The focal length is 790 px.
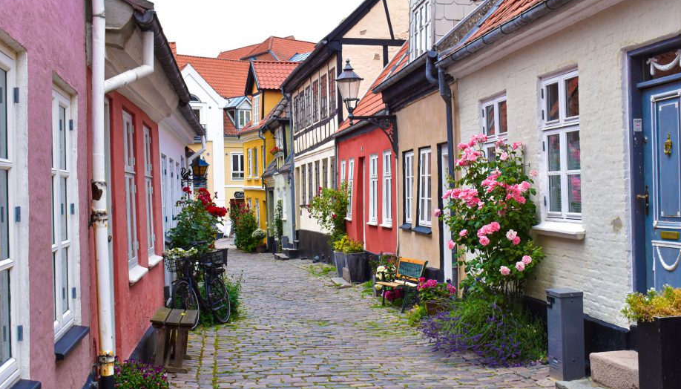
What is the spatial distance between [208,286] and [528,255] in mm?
5182

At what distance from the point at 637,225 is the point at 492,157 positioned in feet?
10.9

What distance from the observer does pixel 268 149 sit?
37.0 metres

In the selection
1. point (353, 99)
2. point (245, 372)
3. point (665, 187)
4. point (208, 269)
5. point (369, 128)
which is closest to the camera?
point (665, 187)

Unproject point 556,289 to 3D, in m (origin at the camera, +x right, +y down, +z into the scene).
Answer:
(2.00, 0.88, 7.25)

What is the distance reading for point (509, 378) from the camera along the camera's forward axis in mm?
7410

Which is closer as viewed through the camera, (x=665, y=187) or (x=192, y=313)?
(x=665, y=187)

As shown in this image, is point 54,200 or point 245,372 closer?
point 54,200

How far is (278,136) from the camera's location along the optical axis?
1303 inches

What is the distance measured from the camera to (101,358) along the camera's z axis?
5.47 meters

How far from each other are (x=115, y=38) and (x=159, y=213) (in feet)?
16.8

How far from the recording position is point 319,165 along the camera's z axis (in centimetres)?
2483

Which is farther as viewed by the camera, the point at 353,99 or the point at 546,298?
the point at 353,99

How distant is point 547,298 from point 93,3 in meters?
4.67

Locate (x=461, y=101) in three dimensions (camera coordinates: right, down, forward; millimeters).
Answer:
(1678, -1288, 10870)

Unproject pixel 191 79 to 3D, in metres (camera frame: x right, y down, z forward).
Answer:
(-8.24, -6.35, 43.55)

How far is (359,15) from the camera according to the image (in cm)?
2143

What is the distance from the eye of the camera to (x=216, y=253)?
1181 centimetres

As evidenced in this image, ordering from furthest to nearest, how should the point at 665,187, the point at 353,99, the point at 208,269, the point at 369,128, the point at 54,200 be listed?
the point at 369,128 > the point at 353,99 > the point at 208,269 > the point at 665,187 > the point at 54,200

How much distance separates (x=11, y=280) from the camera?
379 centimetres

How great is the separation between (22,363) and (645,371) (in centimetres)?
406

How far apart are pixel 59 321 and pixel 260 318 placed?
753cm

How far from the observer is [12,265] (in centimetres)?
379
